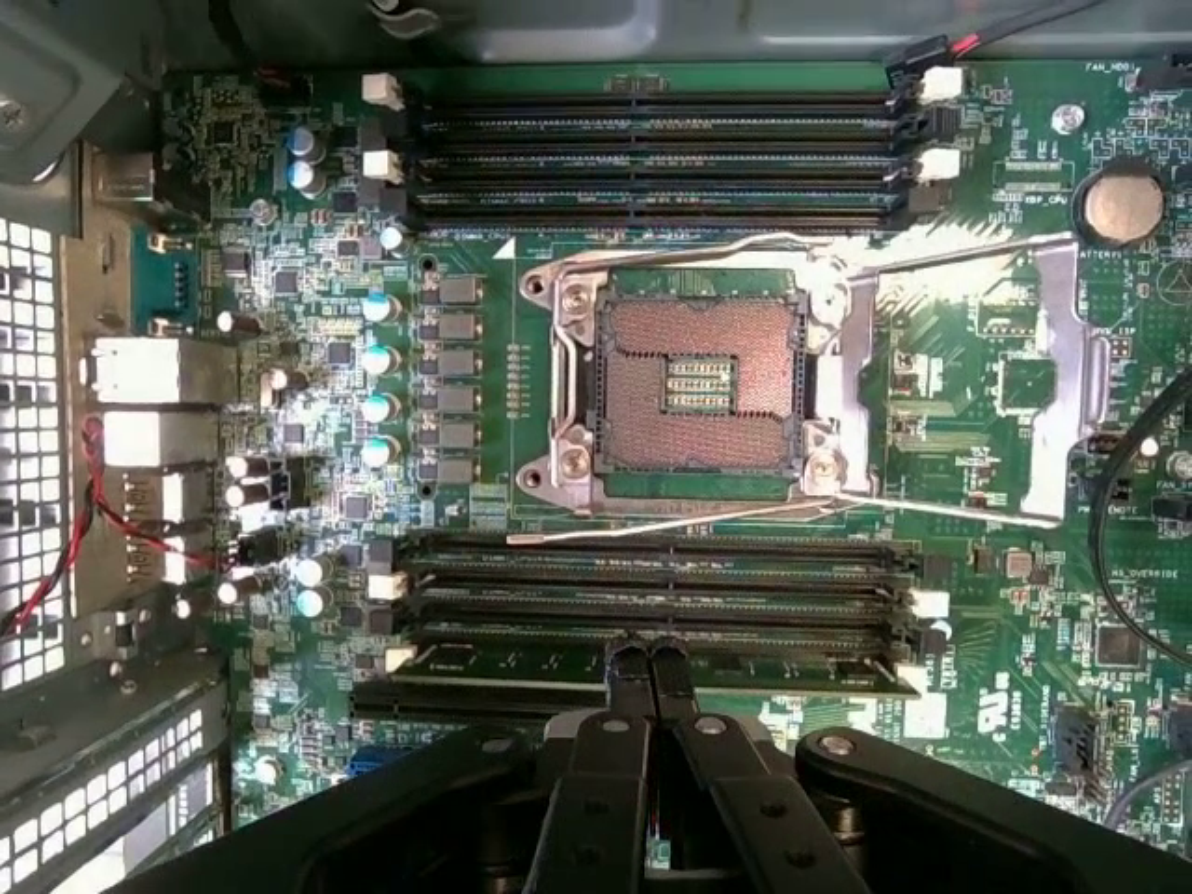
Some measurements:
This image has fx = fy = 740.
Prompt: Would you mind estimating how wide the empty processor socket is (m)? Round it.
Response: 0.06

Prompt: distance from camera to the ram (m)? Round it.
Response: 0.20

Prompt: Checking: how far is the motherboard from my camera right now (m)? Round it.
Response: 0.21

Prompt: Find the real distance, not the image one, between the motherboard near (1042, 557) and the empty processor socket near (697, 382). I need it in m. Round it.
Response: 0.11

